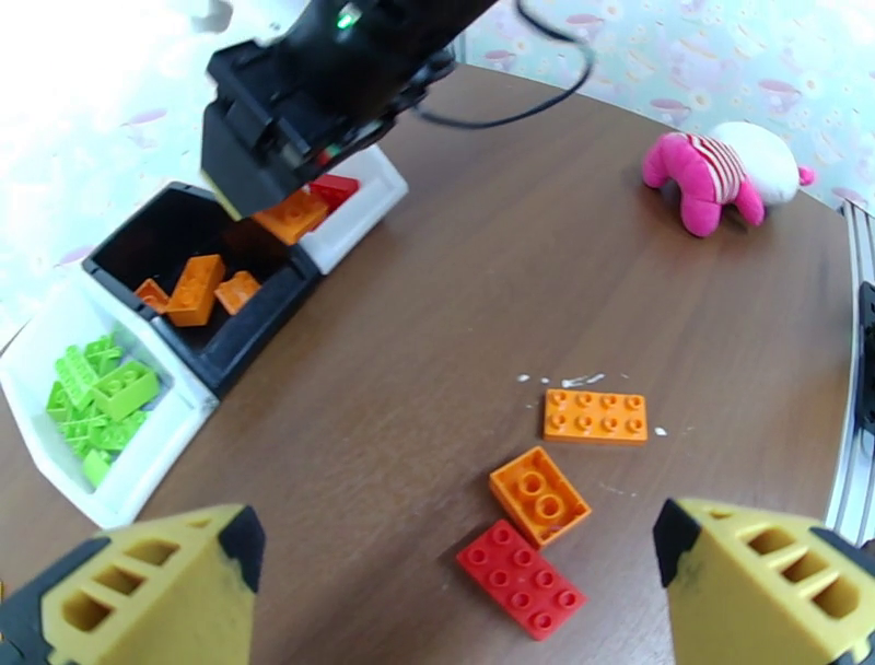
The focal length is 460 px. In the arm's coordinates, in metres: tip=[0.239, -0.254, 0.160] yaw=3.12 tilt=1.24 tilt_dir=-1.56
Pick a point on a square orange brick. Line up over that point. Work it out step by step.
Square orange brick: at (539, 494)
Where the gripper would land: (475, 613)
Offset right in the picture ~ 0.037 m
Offset up in the picture ~ 0.061 m
Picture right, in the arm's axes = (cos(yaw), sin(yaw)) = (cos(3.12), sin(3.12)) = (-1.000, 0.022)
Picture up, in the arm's axes = (-sin(yaw), cos(yaw)) = (-0.022, -1.000)
Move = offset right * picture right + offset up * picture up = 0.037 * (-1.000, 0.022) + 0.061 * (-0.022, -1.000) = (-0.038, -0.060) m
Goal = tip + move = (0.239, -0.254) + (-0.038, -0.060) = (0.201, -0.314) m
Distance to move = sqrt((-0.038)**2 + (-0.060)**2) = 0.071 m
Lined up before moving (within 0.02 m)? 0.071 >= 0.02, so no
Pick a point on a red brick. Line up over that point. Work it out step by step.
Red brick: at (521, 576)
Where the gripper would land: (475, 613)
Offset right in the picture ~ 0.024 m
Offset up in the picture ~ 0.017 m
Picture right, in the arm's axes = (cos(yaw), sin(yaw)) = (cos(3.12), sin(3.12)) = (-1.000, 0.022)
Picture up, in the arm's axes = (-sin(yaw), cos(yaw)) = (-0.022, -1.000)
Move = offset right * picture right + offset up * picture up = 0.024 * (-1.000, 0.022) + 0.017 * (-0.022, -1.000) = (-0.024, -0.016) m
Goal = tip + move = (0.239, -0.254) + (-0.024, -0.016) = (0.215, -0.270) m
Distance to move = sqrt((-0.024)**2 + (-0.016)**2) = 0.029 m
Lined up before moving (within 0.02 m)? 0.029 >= 0.02, so no
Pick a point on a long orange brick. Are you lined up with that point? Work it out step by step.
Long orange brick: at (597, 416)
Where the gripper would land: (475, 613)
Offset right in the picture ~ 0.079 m
Offset up in the picture ~ 0.112 m
Picture right, in the arm's axes = (cos(yaw), sin(yaw)) = (cos(3.12), sin(3.12)) = (-1.000, 0.022)
Picture up, in the arm's axes = (-sin(yaw), cos(yaw)) = (-0.022, -1.000)
Move = offset right * picture right + offset up * picture up = 0.079 * (-1.000, 0.022) + 0.112 * (-0.022, -1.000) = (-0.081, -0.110) m
Goal = tip + move = (0.239, -0.254) + (-0.081, -0.110) = (0.158, -0.364) m
Distance to move = sqrt((-0.081)**2 + (-0.110)**2) = 0.137 m
Lined up (within 0.02 m)? 0.137 >= 0.02, so no
